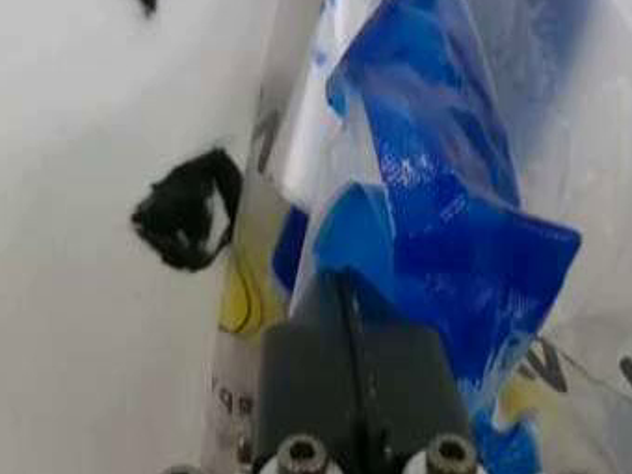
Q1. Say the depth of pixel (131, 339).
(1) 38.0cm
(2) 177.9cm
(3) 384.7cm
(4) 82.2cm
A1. (1) 38.0cm

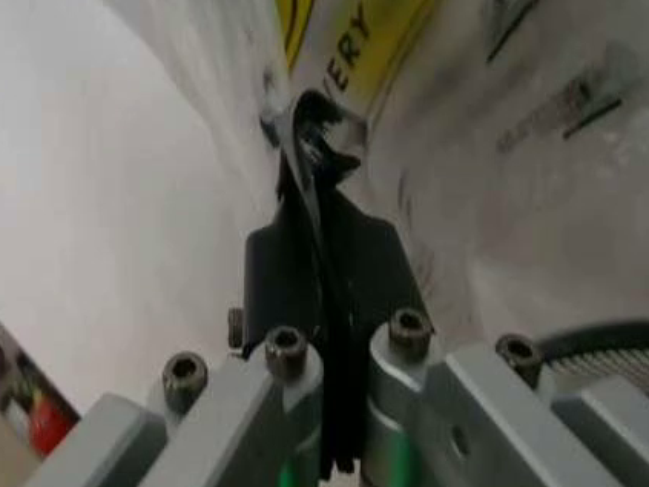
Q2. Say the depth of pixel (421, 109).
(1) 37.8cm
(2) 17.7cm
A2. (1) 37.8cm

